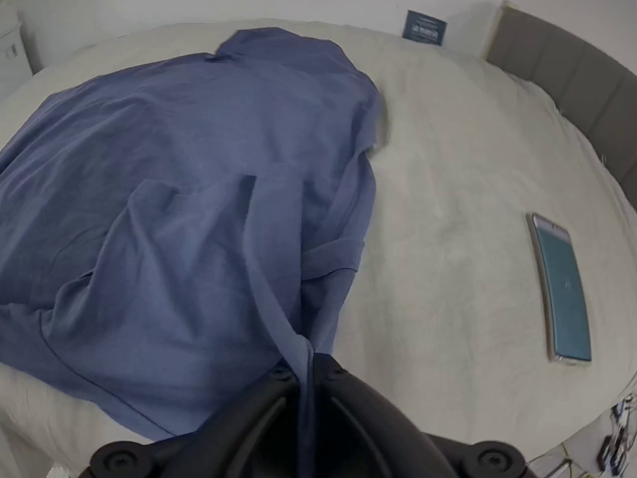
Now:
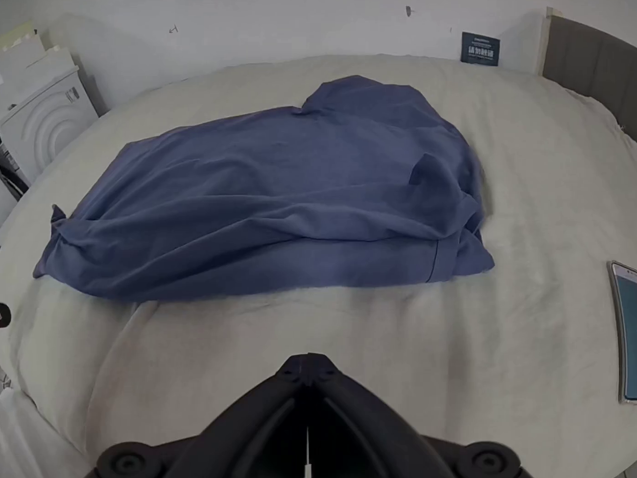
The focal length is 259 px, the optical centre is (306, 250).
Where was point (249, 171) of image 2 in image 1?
[148, 107]
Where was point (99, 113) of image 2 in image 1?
[34, 71]
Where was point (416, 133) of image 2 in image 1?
[324, 78]
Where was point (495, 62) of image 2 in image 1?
[437, 43]
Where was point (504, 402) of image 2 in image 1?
[391, 336]
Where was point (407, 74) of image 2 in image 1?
[337, 37]
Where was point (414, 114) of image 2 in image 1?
[327, 62]
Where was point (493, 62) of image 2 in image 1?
[436, 42]
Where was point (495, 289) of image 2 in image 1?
[381, 213]
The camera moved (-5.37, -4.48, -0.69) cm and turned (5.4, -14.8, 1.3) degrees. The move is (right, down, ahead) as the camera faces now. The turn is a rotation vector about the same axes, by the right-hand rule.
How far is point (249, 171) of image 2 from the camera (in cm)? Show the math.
Match in image 1: (148, 107)
Lens distortion: too large to triangulate
Estimated depth ≈ 30.7 cm
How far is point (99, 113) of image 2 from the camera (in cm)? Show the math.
Match in image 1: (34, 71)
Lens distortion: too large to triangulate
Estimated depth ≈ 110.5 cm
